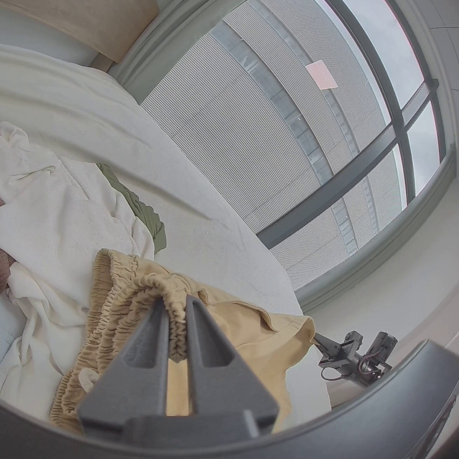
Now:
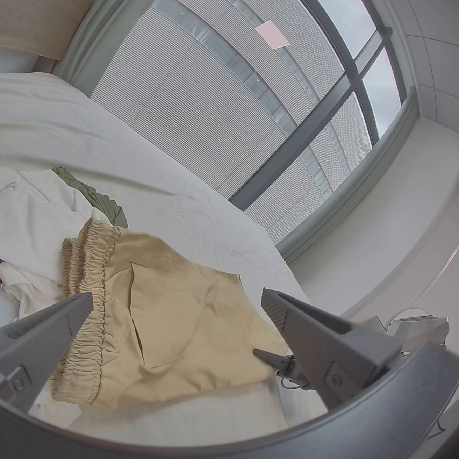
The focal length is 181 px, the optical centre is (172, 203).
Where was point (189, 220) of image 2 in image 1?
[222, 250]
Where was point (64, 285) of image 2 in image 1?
[90, 310]
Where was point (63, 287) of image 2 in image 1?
[89, 312]
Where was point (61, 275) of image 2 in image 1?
[88, 296]
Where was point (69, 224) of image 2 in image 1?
[108, 232]
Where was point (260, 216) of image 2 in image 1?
[284, 257]
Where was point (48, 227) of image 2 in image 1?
[83, 230]
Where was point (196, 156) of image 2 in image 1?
[232, 184]
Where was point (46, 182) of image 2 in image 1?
[88, 176]
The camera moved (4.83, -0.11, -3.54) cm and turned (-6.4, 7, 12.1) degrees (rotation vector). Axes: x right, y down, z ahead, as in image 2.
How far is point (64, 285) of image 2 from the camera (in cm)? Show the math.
Same point in image 1: (90, 310)
Lens distortion: too large to triangulate
Depth ≈ 15.0 cm
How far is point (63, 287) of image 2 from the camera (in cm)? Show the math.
Same point in image 1: (89, 312)
Lens distortion: too large to triangulate
Depth ≈ 15.0 cm
